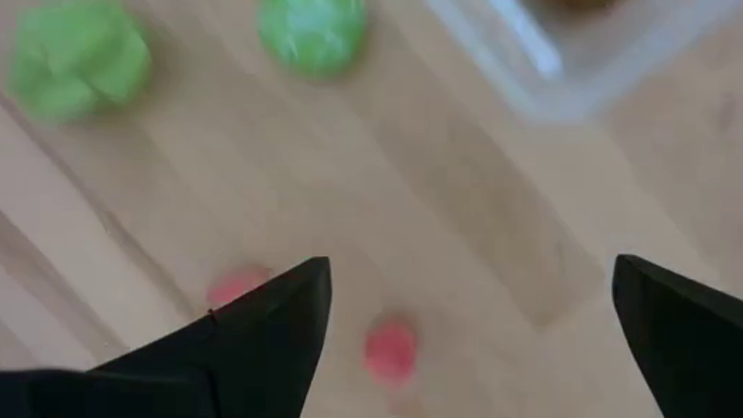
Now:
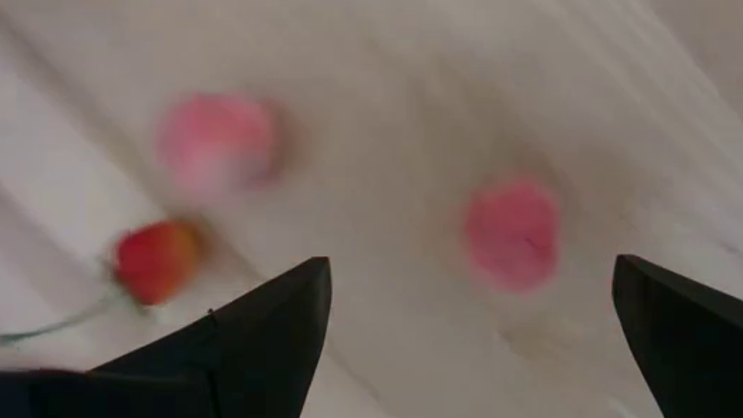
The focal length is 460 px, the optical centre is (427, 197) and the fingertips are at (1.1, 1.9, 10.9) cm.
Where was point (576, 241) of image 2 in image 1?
[429, 356]
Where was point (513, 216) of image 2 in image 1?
[389, 345]
